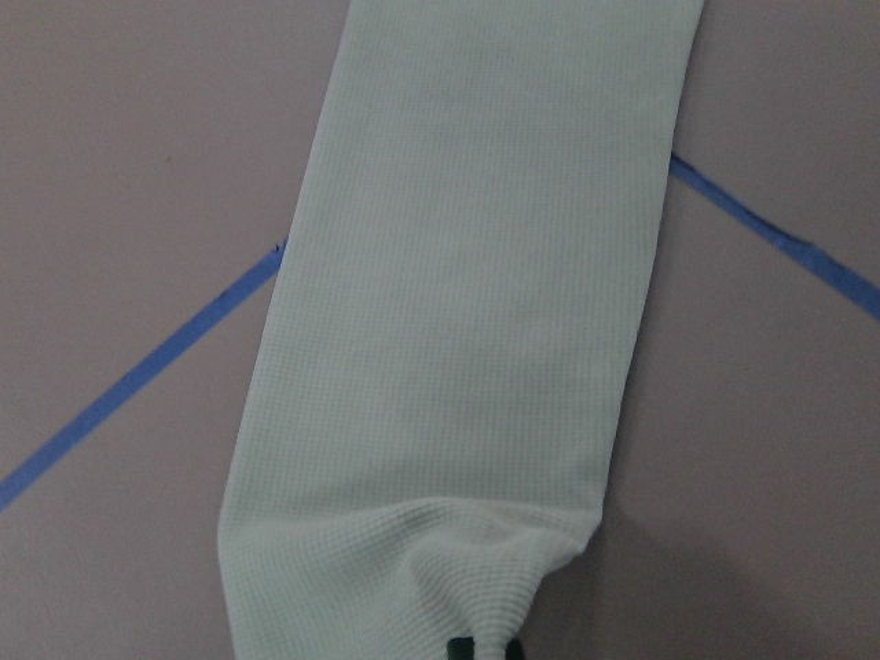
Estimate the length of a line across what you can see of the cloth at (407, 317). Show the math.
Real span: about 13.8 cm
Endpoints: (273, 290), (629, 362)
Apparent span = sqrt((629 - 273)^2 + (362 - 290)^2) = 363 px
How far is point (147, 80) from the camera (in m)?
0.312
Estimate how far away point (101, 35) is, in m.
0.330
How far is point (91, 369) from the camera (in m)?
0.255
